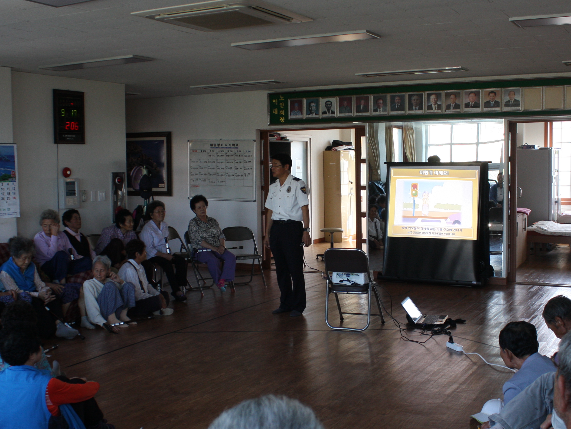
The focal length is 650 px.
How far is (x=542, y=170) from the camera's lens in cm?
1231

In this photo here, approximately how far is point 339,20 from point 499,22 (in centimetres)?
131

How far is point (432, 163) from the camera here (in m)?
8.74

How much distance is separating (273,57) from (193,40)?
1.23 metres

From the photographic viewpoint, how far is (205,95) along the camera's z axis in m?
10.4

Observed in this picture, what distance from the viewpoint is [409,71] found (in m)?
7.92

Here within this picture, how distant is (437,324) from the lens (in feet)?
20.5

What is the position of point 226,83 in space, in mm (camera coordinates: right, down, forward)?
(-813, -1812, 9059)

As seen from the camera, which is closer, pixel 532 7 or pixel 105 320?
pixel 532 7

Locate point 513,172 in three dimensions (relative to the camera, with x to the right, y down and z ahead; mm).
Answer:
(3096, -562, 8846)

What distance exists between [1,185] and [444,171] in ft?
18.0

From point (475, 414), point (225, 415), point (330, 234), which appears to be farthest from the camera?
point (330, 234)

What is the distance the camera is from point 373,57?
696cm

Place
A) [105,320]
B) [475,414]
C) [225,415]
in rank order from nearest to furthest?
[225,415]
[475,414]
[105,320]

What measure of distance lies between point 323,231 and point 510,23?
21.4ft

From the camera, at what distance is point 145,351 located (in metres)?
5.71

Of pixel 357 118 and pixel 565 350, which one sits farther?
pixel 357 118

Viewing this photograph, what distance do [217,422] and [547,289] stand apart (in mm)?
8103

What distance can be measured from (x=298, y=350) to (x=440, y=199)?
3.84 metres

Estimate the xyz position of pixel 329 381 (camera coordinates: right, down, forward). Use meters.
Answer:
(0.33, 1.24, 4.81)

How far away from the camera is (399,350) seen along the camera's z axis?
5.64 metres

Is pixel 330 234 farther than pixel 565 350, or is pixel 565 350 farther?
pixel 330 234

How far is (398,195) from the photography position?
897 centimetres
